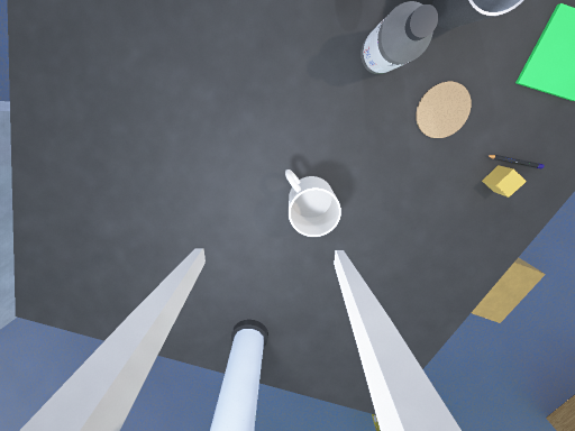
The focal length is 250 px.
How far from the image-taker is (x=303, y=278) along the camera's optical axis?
1.861ft

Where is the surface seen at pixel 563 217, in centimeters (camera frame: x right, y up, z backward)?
(160.7, -1.0, -145.8)

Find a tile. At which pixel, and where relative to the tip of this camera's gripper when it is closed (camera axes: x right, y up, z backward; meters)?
[554, 56], offset (0.435, 0.278, -0.241)

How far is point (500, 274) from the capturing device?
55.6 cm

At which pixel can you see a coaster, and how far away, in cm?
(443, 109), 42.9 cm

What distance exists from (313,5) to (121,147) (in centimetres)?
40.7

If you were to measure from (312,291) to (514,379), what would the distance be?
248.6 cm

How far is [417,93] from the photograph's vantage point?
42.5 centimetres

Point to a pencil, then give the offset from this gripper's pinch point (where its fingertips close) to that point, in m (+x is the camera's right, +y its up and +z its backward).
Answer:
[517, 161], offset (0.430, 0.124, -0.300)

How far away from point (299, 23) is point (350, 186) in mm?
283

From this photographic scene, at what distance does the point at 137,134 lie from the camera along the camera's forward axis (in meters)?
0.455

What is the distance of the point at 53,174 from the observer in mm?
485

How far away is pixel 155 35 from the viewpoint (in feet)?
1.307

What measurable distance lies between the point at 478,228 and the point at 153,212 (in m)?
0.670

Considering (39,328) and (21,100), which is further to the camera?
(39,328)

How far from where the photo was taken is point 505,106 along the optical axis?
16.92 inches

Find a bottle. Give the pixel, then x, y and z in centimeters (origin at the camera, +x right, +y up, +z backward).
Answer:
(399, 37), at (13.3, 21.2, -29.8)

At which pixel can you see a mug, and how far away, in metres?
[312,205], 0.498 metres

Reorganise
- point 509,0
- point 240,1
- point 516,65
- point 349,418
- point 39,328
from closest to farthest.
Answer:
point 509,0 → point 240,1 → point 516,65 → point 39,328 → point 349,418

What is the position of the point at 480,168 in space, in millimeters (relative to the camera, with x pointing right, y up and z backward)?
(362, 88, -470)

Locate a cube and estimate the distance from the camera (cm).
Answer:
(504, 181), 44.1 cm

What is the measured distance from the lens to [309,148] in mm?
461

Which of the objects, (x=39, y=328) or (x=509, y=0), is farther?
(x=39, y=328)
